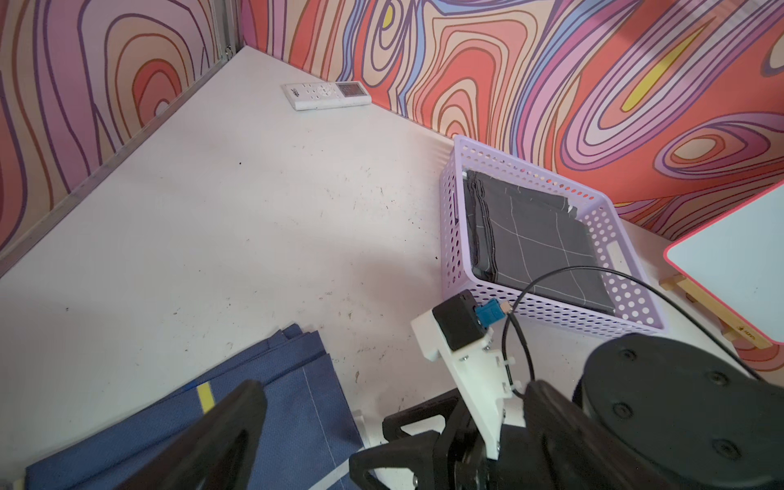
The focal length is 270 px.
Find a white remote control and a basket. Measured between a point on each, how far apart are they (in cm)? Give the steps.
White remote control: pixel (322, 94), depth ≈ 49.2 cm
Basket: pixel (638, 313), depth ≈ 42.1 cm
Gap in the image plane ≈ 61.4 cm
Depth gap = 49.2 - 42.1 = 7.1 cm
Total distance = √(gap in the image plane² + depth gap²) = √(61.4² + 7.1²) = 61.8 cm
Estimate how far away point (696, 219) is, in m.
0.694
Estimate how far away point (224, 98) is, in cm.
43.0
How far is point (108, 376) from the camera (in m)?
0.232
